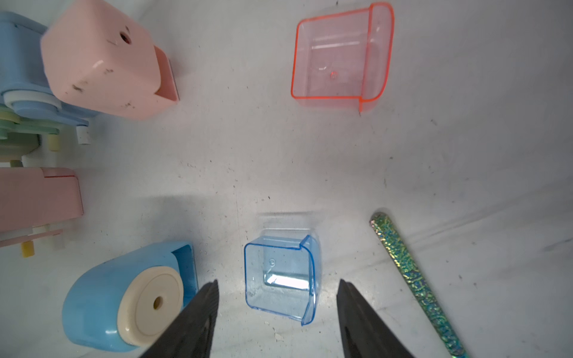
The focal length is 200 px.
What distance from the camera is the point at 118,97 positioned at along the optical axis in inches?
6.54

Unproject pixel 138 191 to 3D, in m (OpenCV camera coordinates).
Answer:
(-0.162, 0.014, 0.234)

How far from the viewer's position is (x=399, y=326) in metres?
0.156

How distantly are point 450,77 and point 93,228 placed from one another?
0.399 meters

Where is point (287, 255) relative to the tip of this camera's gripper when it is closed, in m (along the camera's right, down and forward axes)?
(0.007, 0.014, 0.087)

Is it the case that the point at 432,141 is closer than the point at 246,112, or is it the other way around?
the point at 432,141

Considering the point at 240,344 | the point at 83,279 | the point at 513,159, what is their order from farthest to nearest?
the point at 240,344 > the point at 83,279 > the point at 513,159

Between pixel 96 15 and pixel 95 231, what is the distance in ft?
0.768

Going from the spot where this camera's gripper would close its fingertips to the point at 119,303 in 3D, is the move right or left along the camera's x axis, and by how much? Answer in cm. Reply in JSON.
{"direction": "left", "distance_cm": 10.9}

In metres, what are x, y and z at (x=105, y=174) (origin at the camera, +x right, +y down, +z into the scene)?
(-0.215, -0.005, 0.250)

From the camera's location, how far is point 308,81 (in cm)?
17.1

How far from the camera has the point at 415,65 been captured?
147mm

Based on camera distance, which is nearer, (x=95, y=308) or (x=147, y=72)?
(x=95, y=308)

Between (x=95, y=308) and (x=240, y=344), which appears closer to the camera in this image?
(x=95, y=308)

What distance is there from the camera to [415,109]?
148 mm

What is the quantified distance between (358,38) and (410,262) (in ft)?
0.540

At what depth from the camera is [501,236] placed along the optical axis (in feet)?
0.444

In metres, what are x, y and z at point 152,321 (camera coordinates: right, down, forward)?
(-0.093, 0.099, 0.149)

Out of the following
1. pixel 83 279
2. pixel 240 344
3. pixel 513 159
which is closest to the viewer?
pixel 513 159

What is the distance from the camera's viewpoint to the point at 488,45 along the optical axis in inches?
5.30

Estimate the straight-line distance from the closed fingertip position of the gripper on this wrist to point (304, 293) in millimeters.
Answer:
97

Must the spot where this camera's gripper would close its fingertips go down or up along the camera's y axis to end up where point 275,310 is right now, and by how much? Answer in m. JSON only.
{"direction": "down", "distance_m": 0.064}

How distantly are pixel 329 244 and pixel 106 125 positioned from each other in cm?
28.9

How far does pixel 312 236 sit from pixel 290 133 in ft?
0.283

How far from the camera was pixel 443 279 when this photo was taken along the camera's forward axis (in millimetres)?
146

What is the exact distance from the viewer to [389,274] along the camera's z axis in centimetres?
15.7

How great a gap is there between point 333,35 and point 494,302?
21.6 cm
